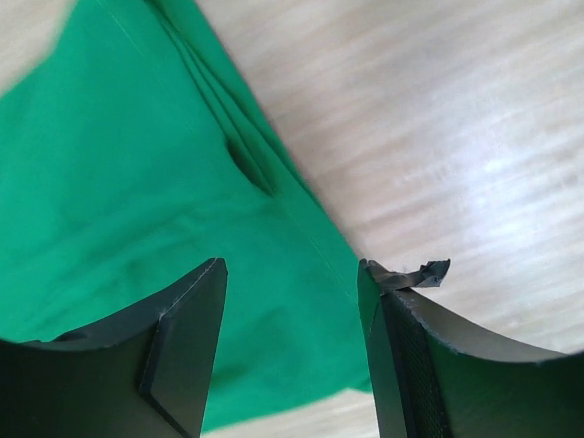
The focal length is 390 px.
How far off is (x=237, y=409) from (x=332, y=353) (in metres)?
0.077

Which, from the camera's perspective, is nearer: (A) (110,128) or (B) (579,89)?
(B) (579,89)

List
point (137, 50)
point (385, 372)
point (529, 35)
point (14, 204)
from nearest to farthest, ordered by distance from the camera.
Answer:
point (385, 372), point (529, 35), point (137, 50), point (14, 204)

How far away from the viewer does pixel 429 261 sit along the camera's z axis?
21.3 centimetres

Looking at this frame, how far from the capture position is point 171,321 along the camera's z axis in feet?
0.291

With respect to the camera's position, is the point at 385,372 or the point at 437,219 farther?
the point at 437,219

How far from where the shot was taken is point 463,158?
19.8 centimetres

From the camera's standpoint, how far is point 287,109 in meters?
0.206

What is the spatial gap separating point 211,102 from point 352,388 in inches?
7.31

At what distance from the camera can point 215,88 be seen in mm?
205

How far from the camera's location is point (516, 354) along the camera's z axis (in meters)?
0.065

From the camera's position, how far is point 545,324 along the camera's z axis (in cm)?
21.0

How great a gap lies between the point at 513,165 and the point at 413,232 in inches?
2.34

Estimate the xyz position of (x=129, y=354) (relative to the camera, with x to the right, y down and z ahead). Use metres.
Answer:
(-0.029, 0.024, 0.070)

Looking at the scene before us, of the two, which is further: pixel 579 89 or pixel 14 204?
pixel 14 204

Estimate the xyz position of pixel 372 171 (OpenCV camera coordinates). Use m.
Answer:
(0.043, -0.025, 0.207)

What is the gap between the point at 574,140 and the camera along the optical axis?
0.187m

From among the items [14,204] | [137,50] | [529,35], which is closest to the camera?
[529,35]

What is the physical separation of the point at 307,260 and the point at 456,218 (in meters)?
0.084

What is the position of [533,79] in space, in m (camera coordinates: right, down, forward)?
(0.115, -0.067, 0.184)

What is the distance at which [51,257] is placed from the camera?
0.245 m

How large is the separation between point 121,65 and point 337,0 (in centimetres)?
11.7

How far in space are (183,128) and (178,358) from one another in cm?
14.8
